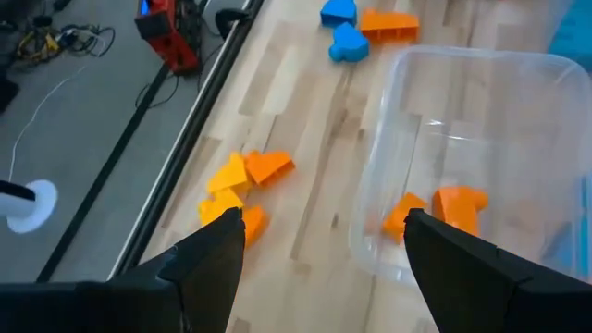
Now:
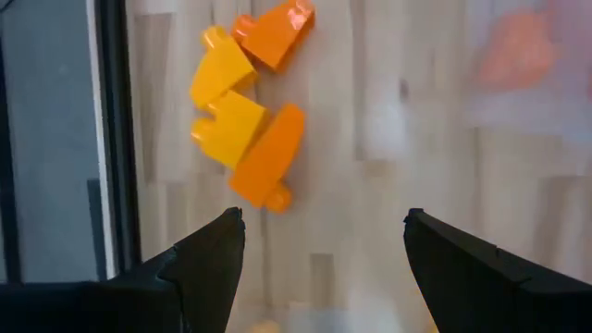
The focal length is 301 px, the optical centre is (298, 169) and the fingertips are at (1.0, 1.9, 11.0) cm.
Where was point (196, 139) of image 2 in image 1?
[200, 209]
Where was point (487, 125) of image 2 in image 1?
[380, 275]
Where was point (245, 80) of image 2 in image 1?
[240, 185]
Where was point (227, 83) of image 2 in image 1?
[228, 184]
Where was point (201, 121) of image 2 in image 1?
[206, 200]
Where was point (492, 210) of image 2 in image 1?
out of view
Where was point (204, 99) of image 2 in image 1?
[214, 188]
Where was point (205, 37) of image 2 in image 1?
[231, 156]
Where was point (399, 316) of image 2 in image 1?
out of view
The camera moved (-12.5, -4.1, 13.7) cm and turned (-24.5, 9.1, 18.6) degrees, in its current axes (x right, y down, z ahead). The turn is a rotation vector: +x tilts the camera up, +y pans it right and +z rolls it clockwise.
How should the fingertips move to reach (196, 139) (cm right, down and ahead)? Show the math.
Match in image 1: (200, 209)
Lens distortion: small
Corrected for the turn = (200, 209) rotated by (24.5, -9.1, -18.6) degrees = (140, 119)
Parallax in x = 140 − 196 = -56 px
Pixels from centre = 140 − 298 = -158 px
Depth = (focal length × move right − pixels from centre × move ahead) ÷ parallax = (301 × (-12.5) − (-158) × 13.7) ÷ (-56) = (-3762.5 − (-2164.6)) ÷ (-56) = -1597.9 ÷ (-56) = 28.5 cm
Right of the camera = (x − centre x) × depth ÷ focal length = (196 − 298) × 28.5 ÷ 301 = -9.7 cm
Down from the camera = (y − centre y) × depth ÷ focal length = (139 − 169) × 28.5 ÷ 301 = -2.8 cm
From the fingertips = (right, down, depth) − fingertips = (-9.7, -2.8, 28.5) − (1.0, 1.9, 11.0) = (-10.7, -4.7, 17.5) cm
If I closed now, would that point be between the fingertips? no
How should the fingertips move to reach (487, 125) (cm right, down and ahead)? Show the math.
Match in image 1: (380, 275)
Lens distortion: small
Corrected for the turn = (380, 275) rotated by (24.5, -9.1, -18.6) degrees = (335, 121)
Parallax in x = 335 − 487 = -152 px
Pixels from centre = 335 − 298 = 37 px
Depth = (focal length × move right − pixels from centre × move ahead) ÷ parallax = (301 × (-12.5) − 37 × 13.7) ÷ (-152) = (-3762.5 − 506.9) ÷ (-152) = -4269.4 ÷ (-152) = 28.1 cm
Right of the camera ≈ 17.8 cm
Down from the camera ≈ -4.2 cm
From the fingertips = (right, down, depth) − fingertips = (17.8, -4.2, 28.1) − (1.0, 1.9, 11.0) = (16.8, -6.1, 17.1) cm
If I closed now, would that point be between the fingertips? no
